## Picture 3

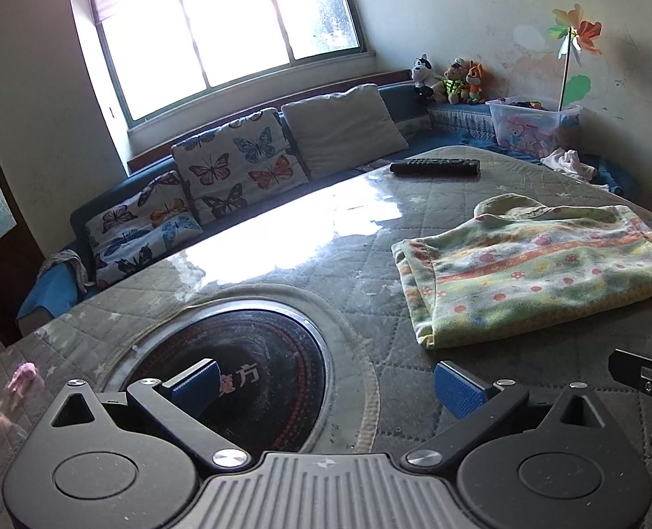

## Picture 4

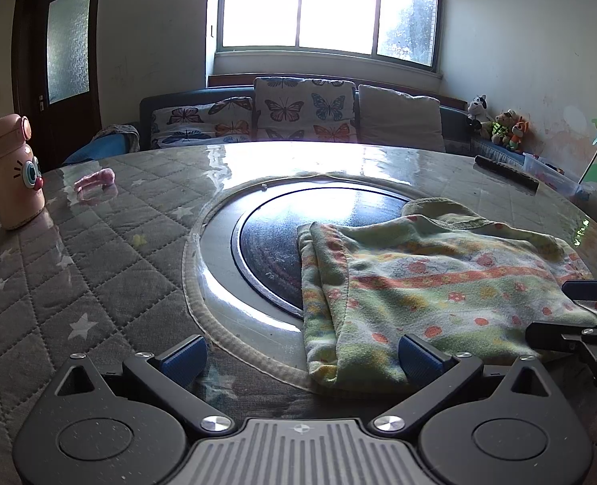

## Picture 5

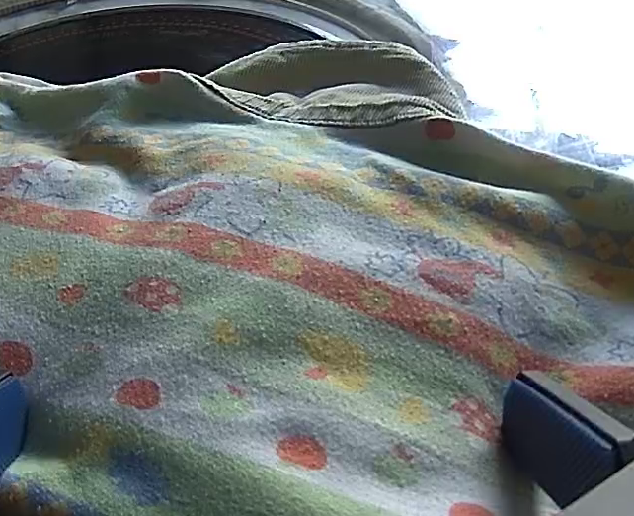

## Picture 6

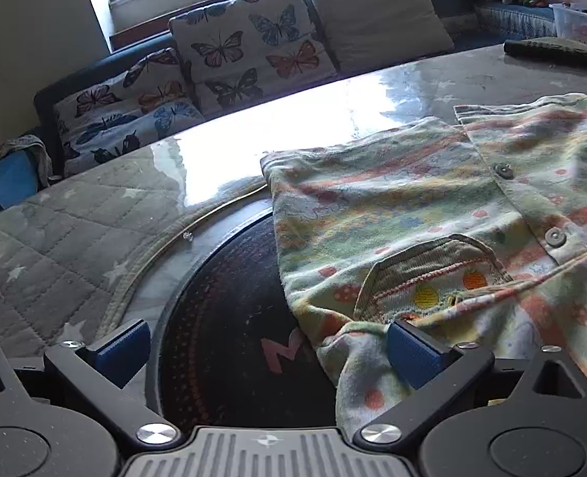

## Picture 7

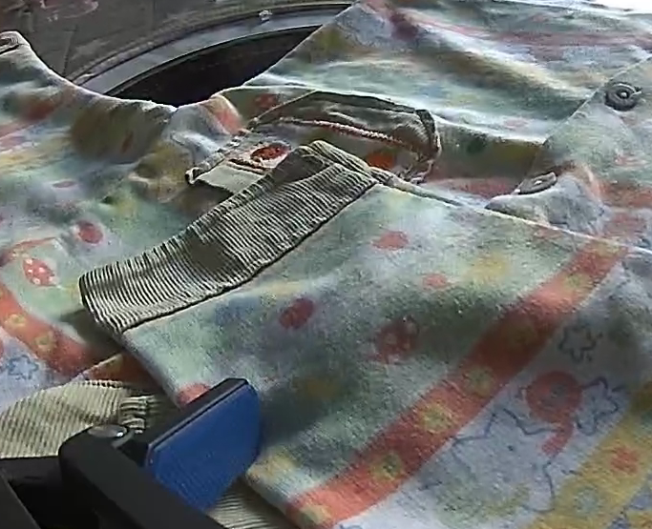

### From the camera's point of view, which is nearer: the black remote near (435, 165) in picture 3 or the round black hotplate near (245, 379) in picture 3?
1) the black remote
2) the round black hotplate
2

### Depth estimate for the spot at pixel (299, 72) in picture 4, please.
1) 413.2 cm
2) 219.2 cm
2

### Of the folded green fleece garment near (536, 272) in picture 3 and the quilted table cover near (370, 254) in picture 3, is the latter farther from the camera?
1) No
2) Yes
2

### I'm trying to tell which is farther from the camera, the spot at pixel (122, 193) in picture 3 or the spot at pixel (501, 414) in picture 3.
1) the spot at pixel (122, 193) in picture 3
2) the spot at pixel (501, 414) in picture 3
1

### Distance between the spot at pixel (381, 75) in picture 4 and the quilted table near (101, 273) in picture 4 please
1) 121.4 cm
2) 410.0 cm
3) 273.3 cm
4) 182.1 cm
3

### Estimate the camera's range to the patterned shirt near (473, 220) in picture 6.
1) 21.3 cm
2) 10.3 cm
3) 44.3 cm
1

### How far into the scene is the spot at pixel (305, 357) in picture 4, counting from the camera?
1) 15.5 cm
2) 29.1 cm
1

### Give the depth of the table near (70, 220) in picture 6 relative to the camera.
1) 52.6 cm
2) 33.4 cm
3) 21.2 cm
2

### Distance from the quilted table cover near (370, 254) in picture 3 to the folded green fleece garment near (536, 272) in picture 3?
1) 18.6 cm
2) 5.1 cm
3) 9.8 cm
1

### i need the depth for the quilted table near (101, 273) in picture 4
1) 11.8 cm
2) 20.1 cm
2

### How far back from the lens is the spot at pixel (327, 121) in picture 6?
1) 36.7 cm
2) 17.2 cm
1

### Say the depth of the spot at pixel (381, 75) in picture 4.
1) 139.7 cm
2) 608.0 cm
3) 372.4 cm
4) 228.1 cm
4

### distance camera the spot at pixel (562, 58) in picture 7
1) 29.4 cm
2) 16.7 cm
1

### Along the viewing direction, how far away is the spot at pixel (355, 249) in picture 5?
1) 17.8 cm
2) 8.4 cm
1

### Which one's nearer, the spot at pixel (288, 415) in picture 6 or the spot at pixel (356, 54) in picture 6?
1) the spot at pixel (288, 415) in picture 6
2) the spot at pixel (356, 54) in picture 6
1

